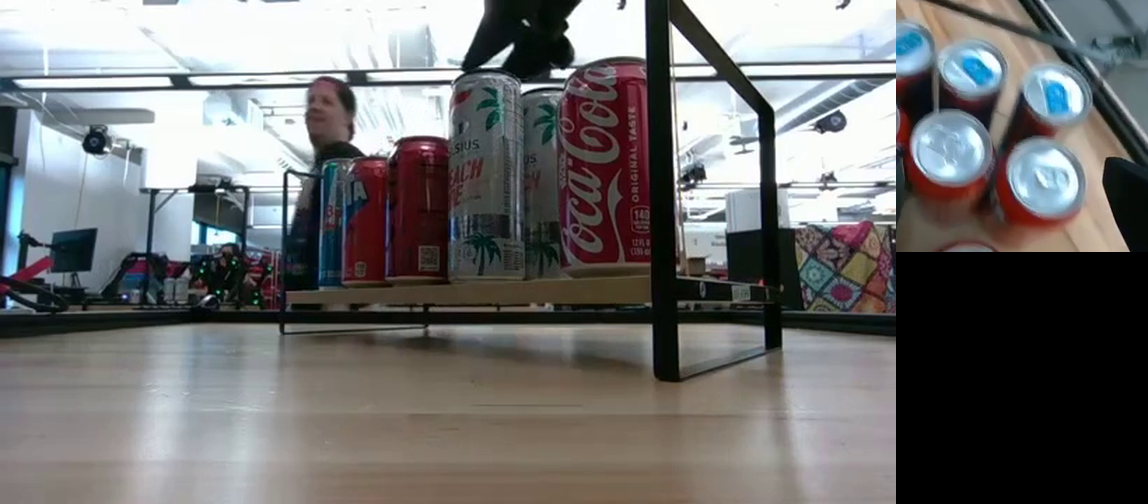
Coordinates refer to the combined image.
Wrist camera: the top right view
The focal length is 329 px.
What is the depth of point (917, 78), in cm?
24.7
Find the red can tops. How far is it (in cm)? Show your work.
Pixel: (951, 150)
Endpoints: (936, 199), (965, 112)
Size in the image = sqrt((965 - 936)^2 + (199 - 112)^2) = 92 px
Real size: about 6.4 cm
Distance = focal length * real size / size in the image = 329 * 6.4 / 92 = 22.9 cm
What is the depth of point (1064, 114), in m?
0.236
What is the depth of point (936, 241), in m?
0.310
